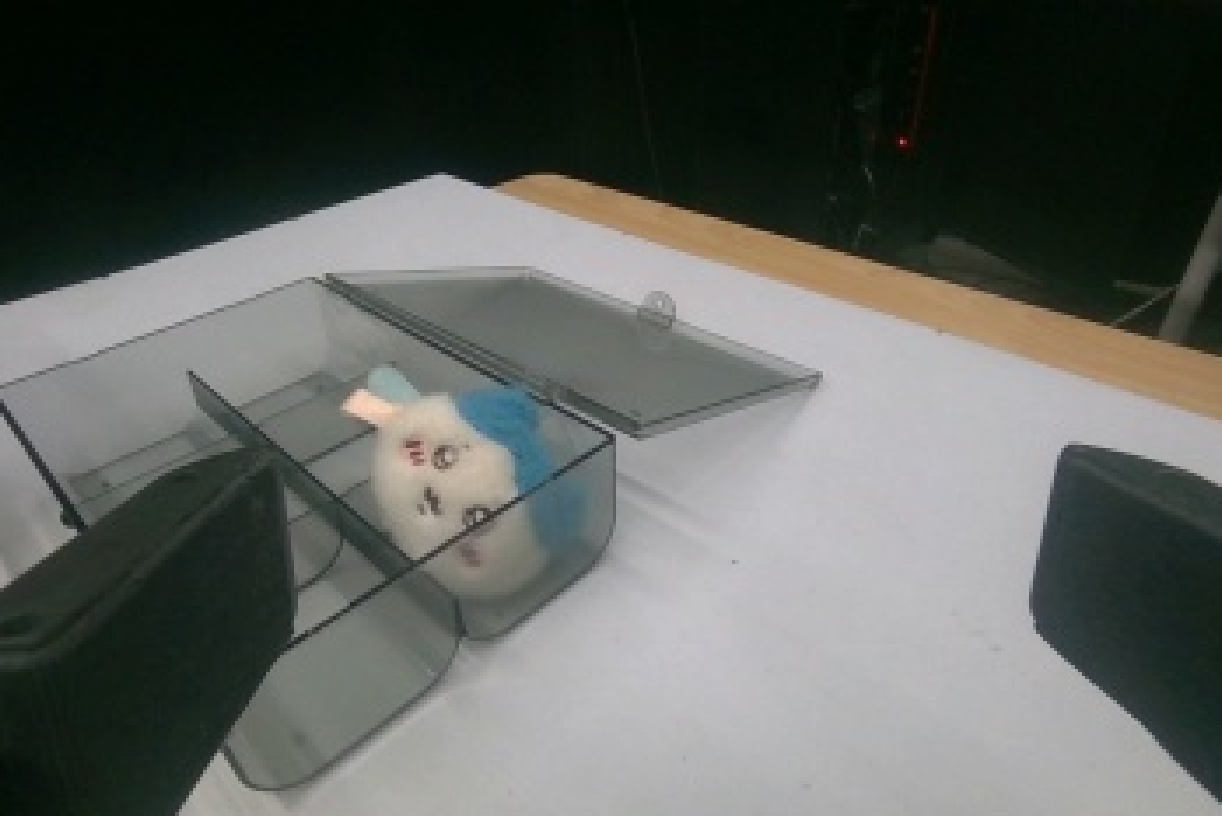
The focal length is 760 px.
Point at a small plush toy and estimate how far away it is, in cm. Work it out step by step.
Location: (460, 457)
Endpoints: (376, 503), (546, 447)
Apparent size = √((546 - 376)² + (503 - 447)²) = 179 px
True size ≈ 5.1 cm
Distance from the camera = focal length × true size / apparent size = 760 × 5.1 / 179 = 21.7 cm
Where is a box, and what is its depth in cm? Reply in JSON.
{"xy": [236, 379], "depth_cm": 32.0}
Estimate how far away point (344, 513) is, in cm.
23.1
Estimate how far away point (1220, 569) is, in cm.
6.7
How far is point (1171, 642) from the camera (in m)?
0.072
